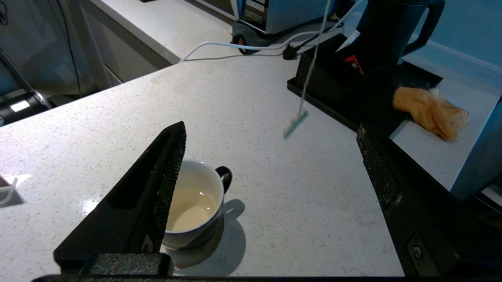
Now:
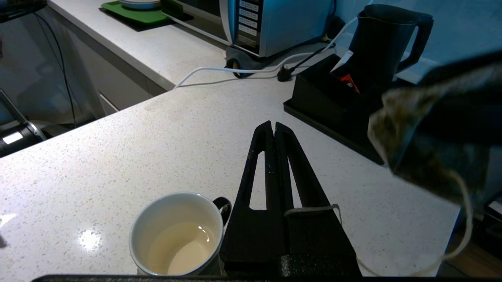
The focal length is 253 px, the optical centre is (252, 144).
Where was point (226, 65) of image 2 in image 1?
[232, 41]
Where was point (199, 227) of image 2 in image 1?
[201, 193]
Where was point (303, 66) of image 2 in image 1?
[309, 45]
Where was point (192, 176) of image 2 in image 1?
[195, 148]
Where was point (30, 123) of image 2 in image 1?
[37, 92]
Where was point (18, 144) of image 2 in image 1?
[25, 112]
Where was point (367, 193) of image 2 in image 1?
[362, 171]
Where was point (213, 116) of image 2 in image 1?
[218, 91]
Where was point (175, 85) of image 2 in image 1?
[181, 59]
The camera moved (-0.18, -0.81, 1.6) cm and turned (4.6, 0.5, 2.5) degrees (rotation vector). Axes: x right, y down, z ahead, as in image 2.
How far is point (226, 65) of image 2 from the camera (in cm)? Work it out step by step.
In image 1: (232, 41)
Lens distortion: small
With the camera's turn undone = (232, 41) rotated by (-4.6, -0.5, -2.5) degrees = (226, 65)
Parallax in x = 226 - 226 = 0 px, too small to triangulate
Depth by eye ≈ 68.5 cm
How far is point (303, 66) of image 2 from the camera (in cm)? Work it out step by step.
In image 1: (309, 45)
Lens distortion: small
With the camera's turn undone = (309, 45) rotated by (-4.6, -0.5, -2.5) degrees = (301, 66)
Parallax in x = 301 - 303 = -2 px, too small to triangulate
Depth by eye ≈ 73.3 cm
